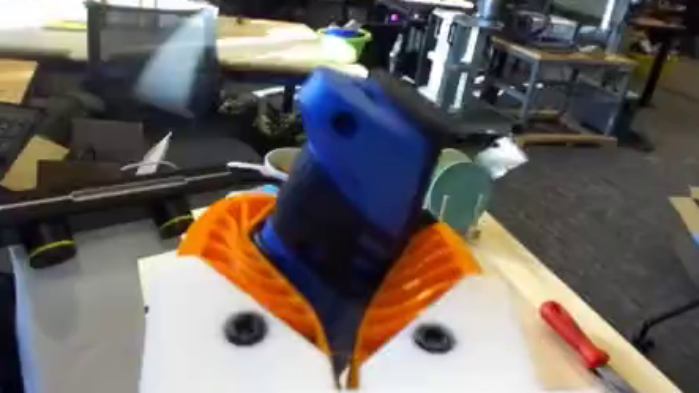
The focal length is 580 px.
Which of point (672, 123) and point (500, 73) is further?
point (672, 123)

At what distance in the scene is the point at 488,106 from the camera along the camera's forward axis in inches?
150.46

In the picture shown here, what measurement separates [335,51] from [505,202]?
1.775 meters

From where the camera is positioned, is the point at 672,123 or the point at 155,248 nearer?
the point at 155,248

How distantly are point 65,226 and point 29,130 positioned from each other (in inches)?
31.69

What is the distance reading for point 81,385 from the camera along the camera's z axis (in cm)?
26.4

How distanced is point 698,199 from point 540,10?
1435mm

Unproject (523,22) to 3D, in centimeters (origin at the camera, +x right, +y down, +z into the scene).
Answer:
(103.1, -103.6, 342.9)

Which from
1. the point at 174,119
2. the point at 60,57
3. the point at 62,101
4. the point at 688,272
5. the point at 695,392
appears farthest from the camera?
the point at 688,272

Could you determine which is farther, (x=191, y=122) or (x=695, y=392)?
(x=695, y=392)

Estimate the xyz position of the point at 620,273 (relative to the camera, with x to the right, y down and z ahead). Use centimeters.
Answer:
(127.7, 36.3, 277.0)

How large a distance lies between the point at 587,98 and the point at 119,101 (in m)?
3.529

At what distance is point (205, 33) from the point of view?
62.17 inches

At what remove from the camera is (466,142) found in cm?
326.2

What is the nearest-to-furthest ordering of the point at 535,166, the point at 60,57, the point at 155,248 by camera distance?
the point at 155,248 → the point at 60,57 → the point at 535,166

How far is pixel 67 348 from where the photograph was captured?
0.261 metres

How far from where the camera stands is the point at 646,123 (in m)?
5.242

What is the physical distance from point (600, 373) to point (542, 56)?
9.803 feet

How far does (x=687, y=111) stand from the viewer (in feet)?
19.399

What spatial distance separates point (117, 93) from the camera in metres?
1.559

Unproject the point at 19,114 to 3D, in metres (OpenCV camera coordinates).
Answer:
(-0.559, -0.139, 0.958)

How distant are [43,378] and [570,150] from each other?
4.393 m

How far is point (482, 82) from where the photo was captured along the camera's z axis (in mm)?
3680
